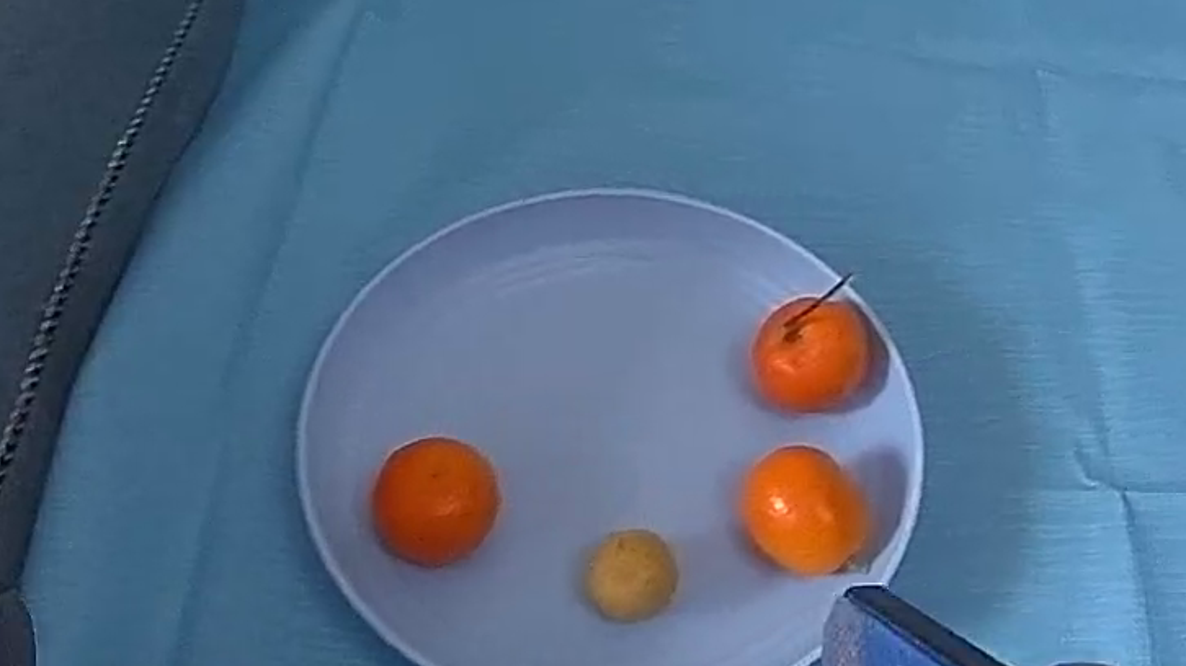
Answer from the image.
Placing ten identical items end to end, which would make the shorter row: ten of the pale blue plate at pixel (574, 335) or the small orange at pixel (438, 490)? the small orange
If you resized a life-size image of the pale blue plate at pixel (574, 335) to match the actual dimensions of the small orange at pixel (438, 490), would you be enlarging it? no
